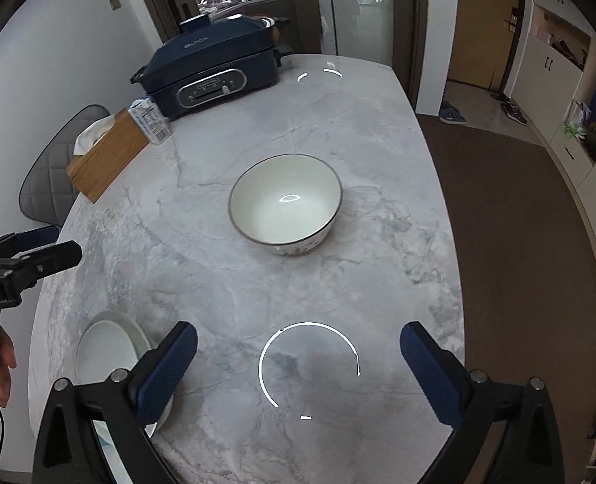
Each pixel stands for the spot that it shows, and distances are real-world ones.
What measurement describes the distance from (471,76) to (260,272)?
9.906ft

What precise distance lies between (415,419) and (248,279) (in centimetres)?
23.4

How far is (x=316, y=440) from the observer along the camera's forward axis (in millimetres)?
179

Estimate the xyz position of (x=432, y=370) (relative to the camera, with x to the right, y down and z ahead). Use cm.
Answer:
(4.9, 4.6, 7.2)

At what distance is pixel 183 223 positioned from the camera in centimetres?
32.6

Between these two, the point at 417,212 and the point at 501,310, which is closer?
the point at 417,212

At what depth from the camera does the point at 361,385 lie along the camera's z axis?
201 mm

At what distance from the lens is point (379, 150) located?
339 mm

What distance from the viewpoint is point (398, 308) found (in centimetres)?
23.1

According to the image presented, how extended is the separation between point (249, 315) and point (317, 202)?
0.472 ft

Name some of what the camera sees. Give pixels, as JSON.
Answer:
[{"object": "grey chair", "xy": [56, 175]}]

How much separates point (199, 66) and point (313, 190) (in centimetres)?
38.7

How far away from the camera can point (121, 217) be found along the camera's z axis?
1.191 ft

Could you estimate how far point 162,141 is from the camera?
45.0 centimetres

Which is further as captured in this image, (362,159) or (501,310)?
(501,310)

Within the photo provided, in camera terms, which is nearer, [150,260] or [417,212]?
[417,212]

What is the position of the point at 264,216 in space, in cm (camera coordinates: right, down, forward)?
(-3.9, -2.9, 28.2)

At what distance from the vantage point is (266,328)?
0.242 meters
